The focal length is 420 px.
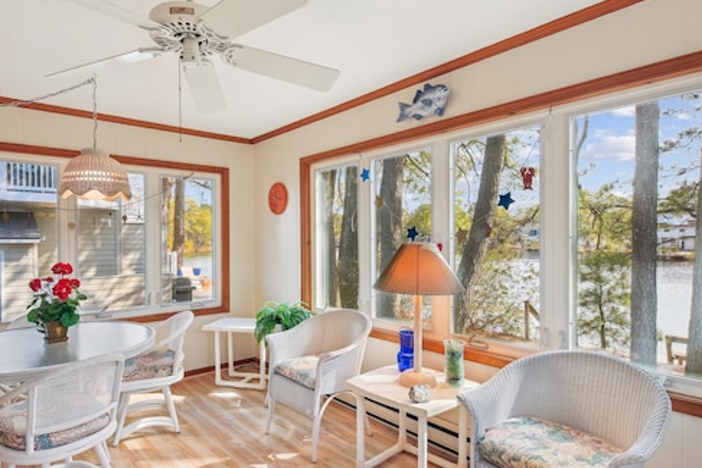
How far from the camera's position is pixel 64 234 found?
3.40 metres

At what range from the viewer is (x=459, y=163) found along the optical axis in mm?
2849

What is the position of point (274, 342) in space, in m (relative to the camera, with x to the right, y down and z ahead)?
(-0.54, 0.76, 2.87)

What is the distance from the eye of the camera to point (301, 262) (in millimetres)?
3999

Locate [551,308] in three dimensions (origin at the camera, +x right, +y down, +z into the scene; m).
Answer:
(1.08, 0.41, 2.37)

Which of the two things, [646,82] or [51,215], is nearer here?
[646,82]

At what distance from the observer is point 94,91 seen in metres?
2.94

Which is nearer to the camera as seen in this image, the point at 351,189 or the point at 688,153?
the point at 688,153

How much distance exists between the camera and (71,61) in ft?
7.97

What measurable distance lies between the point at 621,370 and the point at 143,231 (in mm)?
3803

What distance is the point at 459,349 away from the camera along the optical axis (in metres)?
2.43

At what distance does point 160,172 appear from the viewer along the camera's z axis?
3.98 m

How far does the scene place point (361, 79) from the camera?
2989 mm

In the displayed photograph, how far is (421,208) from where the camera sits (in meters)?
3.06

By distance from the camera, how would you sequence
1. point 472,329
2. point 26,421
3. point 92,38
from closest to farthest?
point 26,421 → point 92,38 → point 472,329

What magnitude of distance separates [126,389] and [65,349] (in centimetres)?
49

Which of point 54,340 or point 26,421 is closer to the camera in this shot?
point 26,421

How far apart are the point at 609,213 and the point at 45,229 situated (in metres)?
4.06

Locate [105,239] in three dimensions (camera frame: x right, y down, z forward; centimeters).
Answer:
(-227, 5, 365)

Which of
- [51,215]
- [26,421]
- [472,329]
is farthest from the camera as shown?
[51,215]

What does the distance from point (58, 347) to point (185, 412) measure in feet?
4.20

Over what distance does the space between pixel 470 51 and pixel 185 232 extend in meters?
3.11

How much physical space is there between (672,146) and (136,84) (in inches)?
126
